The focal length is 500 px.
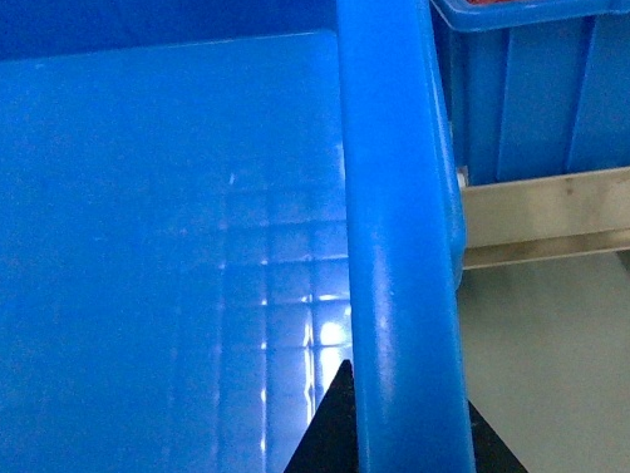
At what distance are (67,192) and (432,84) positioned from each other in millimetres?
249

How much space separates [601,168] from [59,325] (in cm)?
46.3

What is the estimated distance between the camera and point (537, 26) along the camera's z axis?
364 mm

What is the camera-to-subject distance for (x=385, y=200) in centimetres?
8.0

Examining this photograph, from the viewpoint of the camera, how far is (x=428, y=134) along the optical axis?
0.084 metres

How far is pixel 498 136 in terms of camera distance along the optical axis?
0.441 meters

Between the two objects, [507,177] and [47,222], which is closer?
[47,222]

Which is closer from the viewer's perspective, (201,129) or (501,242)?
(201,129)

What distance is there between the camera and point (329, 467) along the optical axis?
0.215 feet

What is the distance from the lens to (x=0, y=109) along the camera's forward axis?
31.3 centimetres

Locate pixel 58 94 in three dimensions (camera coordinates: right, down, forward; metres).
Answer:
(-0.151, -0.084, 0.310)

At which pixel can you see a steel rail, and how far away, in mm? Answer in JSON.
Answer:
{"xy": [604, 208], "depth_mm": 480}

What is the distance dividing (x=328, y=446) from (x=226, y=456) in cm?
16.2

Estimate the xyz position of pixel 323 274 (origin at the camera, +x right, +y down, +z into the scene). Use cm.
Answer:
(0.4, 1.8, 24.2)

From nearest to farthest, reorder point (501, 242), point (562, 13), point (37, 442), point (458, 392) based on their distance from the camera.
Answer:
point (458, 392) < point (37, 442) < point (562, 13) < point (501, 242)

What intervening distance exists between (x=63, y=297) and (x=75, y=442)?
70 millimetres

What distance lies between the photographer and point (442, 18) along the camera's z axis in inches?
14.57

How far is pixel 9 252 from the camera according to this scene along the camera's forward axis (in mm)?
271
